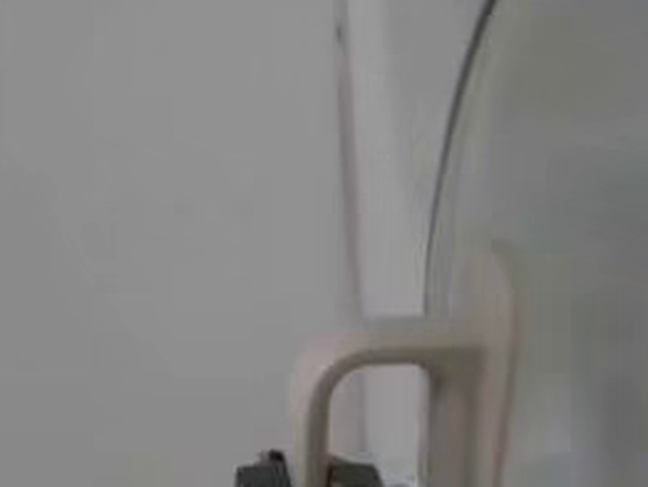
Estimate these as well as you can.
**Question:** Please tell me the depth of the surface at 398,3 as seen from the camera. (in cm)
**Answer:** 40 cm.

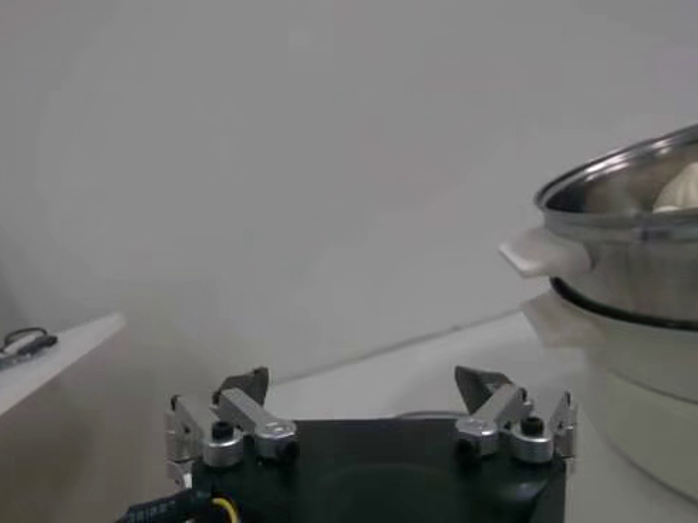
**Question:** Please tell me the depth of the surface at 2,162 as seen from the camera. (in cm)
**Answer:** 70 cm.

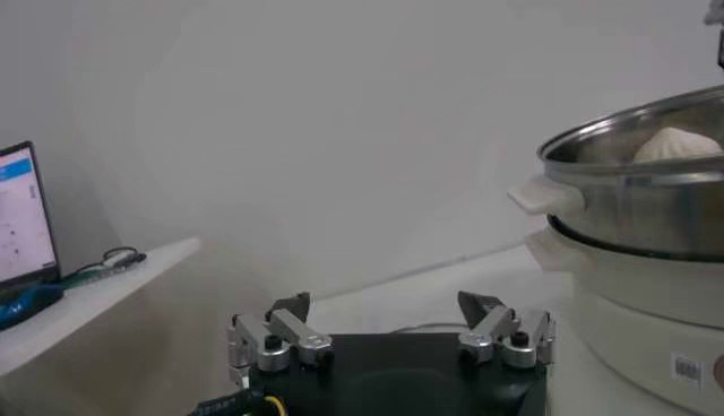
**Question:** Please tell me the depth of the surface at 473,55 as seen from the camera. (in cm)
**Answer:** 63 cm.

